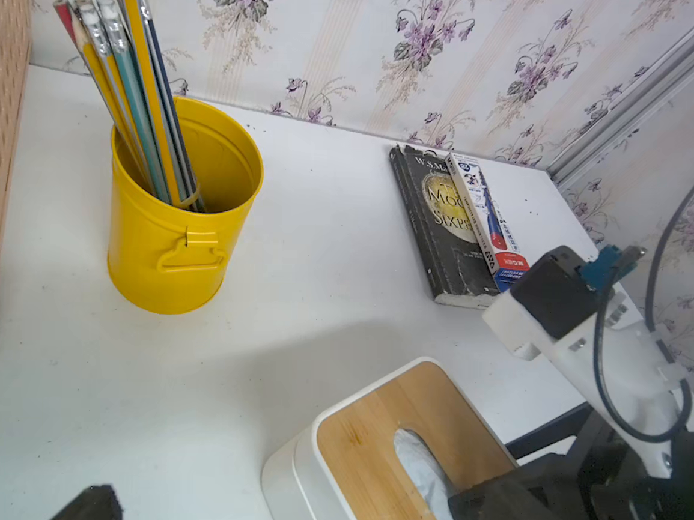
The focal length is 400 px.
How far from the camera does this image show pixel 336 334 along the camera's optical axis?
0.36 meters

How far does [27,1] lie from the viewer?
339 mm

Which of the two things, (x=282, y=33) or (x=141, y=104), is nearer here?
(x=141, y=104)

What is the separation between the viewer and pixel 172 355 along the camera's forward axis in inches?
11.08

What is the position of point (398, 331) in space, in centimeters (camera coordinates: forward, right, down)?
(40.0, 4.7, 6.6)

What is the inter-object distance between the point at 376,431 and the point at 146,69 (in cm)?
21.6

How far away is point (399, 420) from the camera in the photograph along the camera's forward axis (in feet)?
0.78

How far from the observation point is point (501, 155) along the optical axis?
2.525 feet

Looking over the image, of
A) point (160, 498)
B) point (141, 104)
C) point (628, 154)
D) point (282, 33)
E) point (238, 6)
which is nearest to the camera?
point (141, 104)

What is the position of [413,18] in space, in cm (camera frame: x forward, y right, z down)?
(50.8, 7.6, -27.2)

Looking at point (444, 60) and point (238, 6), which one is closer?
point (238, 6)

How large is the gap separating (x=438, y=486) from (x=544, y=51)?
1.980 feet

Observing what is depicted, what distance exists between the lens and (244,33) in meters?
0.44

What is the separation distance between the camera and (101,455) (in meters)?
0.23

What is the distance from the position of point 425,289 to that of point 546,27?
1.303 ft

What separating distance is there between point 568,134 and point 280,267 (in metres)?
0.65

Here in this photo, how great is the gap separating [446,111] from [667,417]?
528 millimetres

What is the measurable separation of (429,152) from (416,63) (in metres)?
0.11

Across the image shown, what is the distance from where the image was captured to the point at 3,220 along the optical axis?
26.8 centimetres

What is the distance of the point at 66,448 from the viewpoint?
222mm

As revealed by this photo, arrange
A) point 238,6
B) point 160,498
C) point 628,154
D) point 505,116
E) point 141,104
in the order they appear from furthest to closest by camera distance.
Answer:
point 628,154 → point 505,116 → point 238,6 → point 160,498 → point 141,104

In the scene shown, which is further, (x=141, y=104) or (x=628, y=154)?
(x=628, y=154)

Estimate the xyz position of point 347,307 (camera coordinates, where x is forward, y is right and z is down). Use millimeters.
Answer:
(385, -2, 43)
